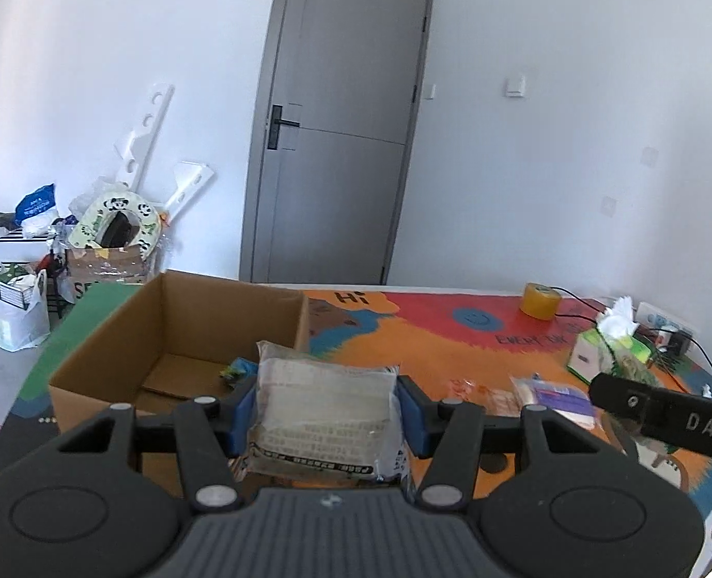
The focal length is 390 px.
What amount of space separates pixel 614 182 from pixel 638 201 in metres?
0.103

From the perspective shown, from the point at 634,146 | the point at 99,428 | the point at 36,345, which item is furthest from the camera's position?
the point at 36,345

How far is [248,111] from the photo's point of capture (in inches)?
66.27

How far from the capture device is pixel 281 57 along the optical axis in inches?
63.97

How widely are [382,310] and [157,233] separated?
1.277 m

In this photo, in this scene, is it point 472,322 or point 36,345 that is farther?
point 36,345

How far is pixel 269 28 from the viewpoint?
1.545m

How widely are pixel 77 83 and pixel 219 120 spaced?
0.792 metres

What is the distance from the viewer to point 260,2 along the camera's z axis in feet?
4.820

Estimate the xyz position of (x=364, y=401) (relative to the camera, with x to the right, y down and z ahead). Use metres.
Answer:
(0.003, 0.038, 0.127)

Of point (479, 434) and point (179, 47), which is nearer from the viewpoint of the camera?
point (479, 434)

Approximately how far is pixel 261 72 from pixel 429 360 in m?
1.707

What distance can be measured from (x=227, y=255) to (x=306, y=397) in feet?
6.341

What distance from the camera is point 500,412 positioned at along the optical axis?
1.172 ft

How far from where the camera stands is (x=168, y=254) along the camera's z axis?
1819mm

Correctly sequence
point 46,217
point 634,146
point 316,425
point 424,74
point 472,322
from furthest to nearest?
1. point 424,74
2. point 46,217
3. point 634,146
4. point 472,322
5. point 316,425

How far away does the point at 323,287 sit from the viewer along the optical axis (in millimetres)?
650

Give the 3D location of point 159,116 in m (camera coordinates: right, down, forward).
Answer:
(-0.916, -0.823, 1.526)

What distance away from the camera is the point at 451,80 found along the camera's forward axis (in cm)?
162.0

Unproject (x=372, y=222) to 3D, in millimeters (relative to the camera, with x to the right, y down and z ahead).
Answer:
(96, -370, 2141)

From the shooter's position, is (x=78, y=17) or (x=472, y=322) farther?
(x=78, y=17)

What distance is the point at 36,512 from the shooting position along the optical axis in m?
0.039

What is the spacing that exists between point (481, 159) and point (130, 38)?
1727mm
